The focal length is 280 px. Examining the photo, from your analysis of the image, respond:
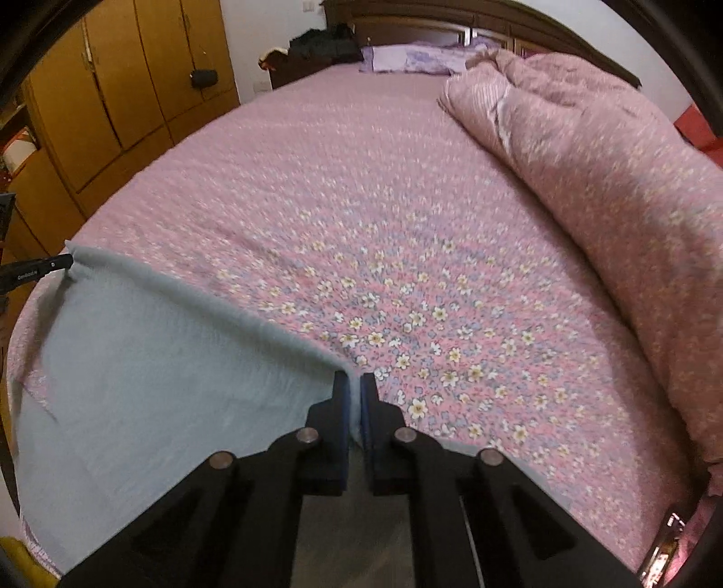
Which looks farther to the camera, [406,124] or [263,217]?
[406,124]

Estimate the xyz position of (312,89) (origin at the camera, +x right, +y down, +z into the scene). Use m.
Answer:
(-0.142, -0.758, 0.741)

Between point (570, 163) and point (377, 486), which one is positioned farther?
point (570, 163)

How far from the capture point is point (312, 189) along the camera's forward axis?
0.294 m

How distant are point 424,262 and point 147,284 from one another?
0.255m

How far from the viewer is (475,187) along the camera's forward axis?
292 mm

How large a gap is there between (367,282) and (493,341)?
10.3 cm

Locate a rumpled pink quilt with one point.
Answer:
(609, 172)

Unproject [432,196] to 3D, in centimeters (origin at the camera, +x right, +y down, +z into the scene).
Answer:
(8.6, -12.1, 27.6)

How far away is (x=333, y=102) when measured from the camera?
58.1 cm

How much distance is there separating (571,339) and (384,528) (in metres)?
0.190

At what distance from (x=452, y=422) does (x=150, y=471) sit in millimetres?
202

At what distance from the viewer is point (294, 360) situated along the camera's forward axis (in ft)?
0.544

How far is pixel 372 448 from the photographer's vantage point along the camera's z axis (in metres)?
0.077

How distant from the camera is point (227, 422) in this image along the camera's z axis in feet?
0.488

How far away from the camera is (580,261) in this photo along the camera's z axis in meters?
0.215

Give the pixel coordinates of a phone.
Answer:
[664, 547]

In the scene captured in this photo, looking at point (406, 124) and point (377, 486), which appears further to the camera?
point (406, 124)

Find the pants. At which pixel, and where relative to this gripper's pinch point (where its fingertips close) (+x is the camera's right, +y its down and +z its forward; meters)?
(159, 361), offset (-0.149, 0.004, 0.043)

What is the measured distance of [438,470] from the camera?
62 millimetres
